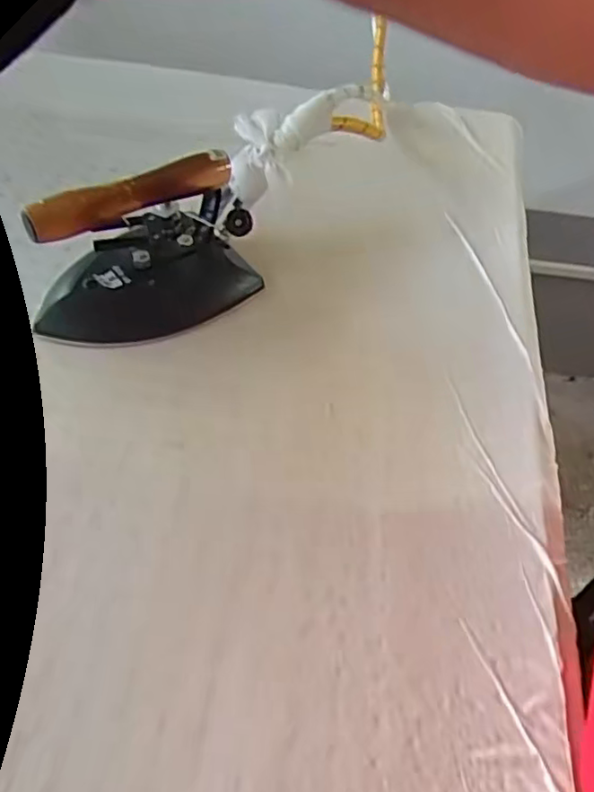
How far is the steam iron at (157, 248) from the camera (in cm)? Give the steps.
Edge pixels: (32, 331), (252, 268)
Physical size across the line of sight: about 19.4 cm
Size in pixels = sqrt((252 - 32)^2 + (331 - 268)^2) = 229 px
Focal length: about 620 px
Distance = focal length * physical size / size in pixels = 620 * 19.4 / 229 = 52.5 cm
